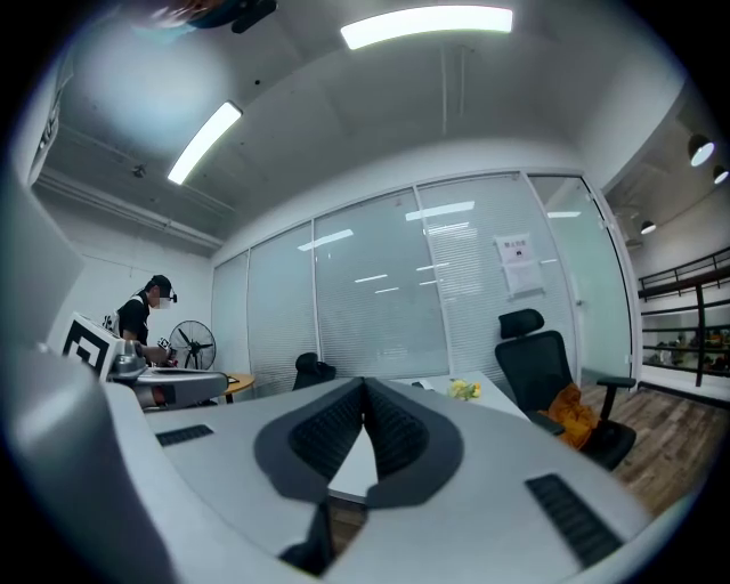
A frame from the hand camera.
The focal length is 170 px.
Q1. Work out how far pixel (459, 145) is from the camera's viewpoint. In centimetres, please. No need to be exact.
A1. It's roughly 140 cm from the lens.

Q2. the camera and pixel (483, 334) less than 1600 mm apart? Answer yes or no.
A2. Yes

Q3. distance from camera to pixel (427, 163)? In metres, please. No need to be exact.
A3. 1.47 m or so.

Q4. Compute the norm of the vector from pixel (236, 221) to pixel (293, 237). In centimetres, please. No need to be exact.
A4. Around 154 cm, point to point.

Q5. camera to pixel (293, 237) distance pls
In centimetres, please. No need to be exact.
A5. I'd say 180 cm.

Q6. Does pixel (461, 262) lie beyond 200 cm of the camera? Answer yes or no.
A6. No

